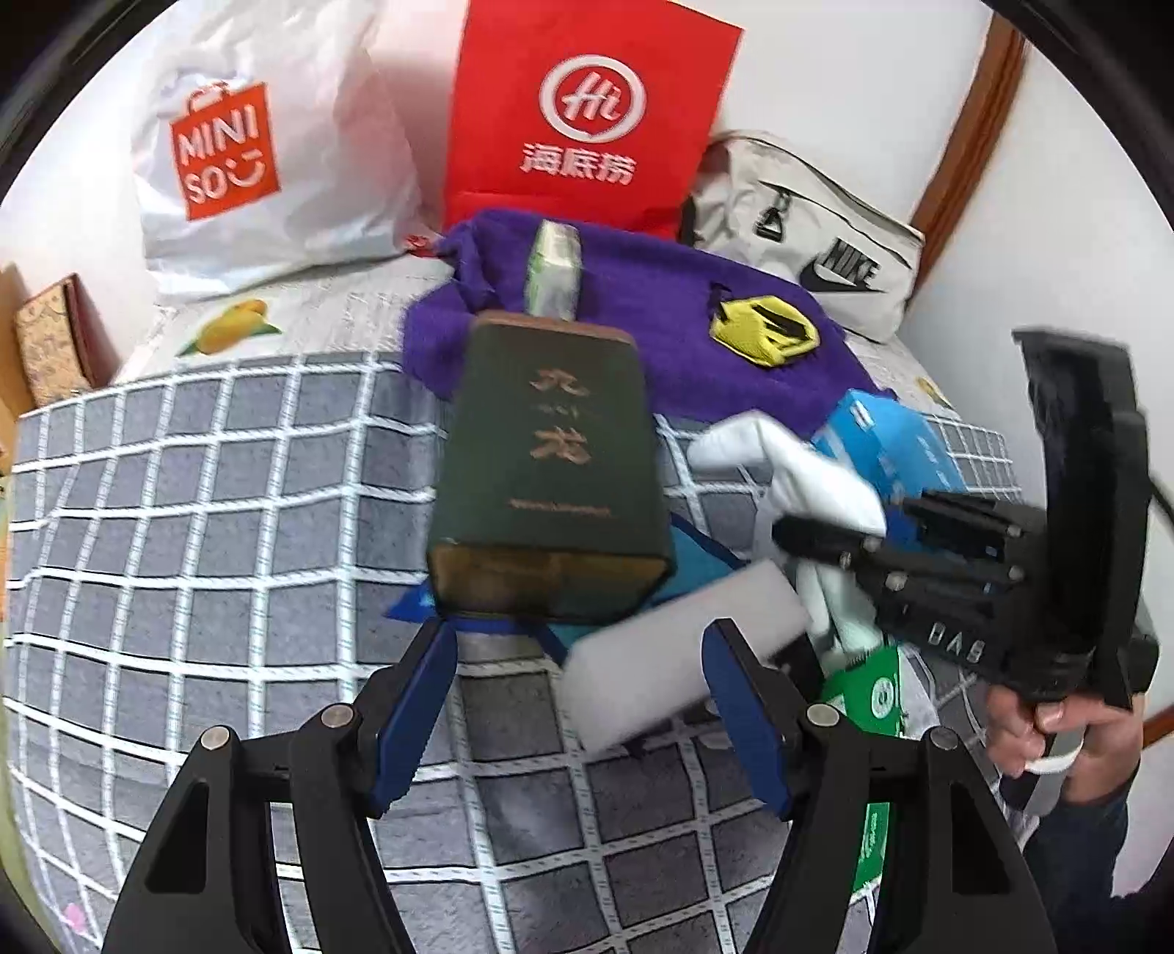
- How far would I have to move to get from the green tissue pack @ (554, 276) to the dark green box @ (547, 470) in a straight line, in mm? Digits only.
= 163
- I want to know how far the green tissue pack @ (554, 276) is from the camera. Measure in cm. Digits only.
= 24.4
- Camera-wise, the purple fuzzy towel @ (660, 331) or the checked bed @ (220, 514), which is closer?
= checked bed
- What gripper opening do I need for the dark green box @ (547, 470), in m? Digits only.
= 0.074
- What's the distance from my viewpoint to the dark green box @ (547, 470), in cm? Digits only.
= 14.3
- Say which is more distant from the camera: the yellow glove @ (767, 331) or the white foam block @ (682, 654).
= yellow glove
